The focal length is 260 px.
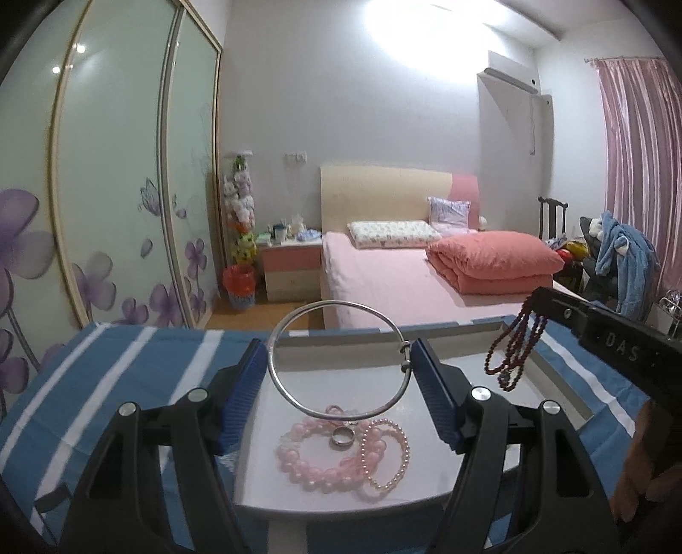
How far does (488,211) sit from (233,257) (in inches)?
95.89

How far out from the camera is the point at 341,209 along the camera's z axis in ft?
6.80

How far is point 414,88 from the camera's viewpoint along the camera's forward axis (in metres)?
1.81

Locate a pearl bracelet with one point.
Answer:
(390, 456)

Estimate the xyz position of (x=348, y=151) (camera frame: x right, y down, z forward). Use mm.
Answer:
(70, -1037, 1984)

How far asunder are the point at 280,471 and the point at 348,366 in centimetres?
15.1

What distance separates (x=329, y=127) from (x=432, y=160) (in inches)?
37.23

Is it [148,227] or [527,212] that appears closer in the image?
[148,227]

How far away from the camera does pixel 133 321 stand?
0.88m

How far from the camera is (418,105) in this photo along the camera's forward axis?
1.87m

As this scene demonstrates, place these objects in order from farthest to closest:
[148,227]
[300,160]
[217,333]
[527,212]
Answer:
[527,212]
[300,160]
[148,227]
[217,333]

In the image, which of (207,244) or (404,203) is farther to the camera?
(404,203)

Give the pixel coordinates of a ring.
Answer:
(343, 437)

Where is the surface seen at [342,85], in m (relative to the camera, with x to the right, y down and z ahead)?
(0.018, -1.609, 1.756)

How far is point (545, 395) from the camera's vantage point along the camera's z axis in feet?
0.69

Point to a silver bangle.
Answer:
(339, 360)

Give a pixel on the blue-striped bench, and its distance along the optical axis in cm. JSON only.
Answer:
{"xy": [128, 367], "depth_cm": 25.5}

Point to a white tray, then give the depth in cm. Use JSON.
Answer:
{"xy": [462, 383], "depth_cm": 7.8}

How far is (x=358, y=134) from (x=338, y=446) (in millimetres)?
2196

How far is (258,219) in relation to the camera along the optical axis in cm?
209.5

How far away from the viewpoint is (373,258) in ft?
5.25

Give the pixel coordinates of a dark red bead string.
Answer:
[514, 350]

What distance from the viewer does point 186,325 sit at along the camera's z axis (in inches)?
55.67
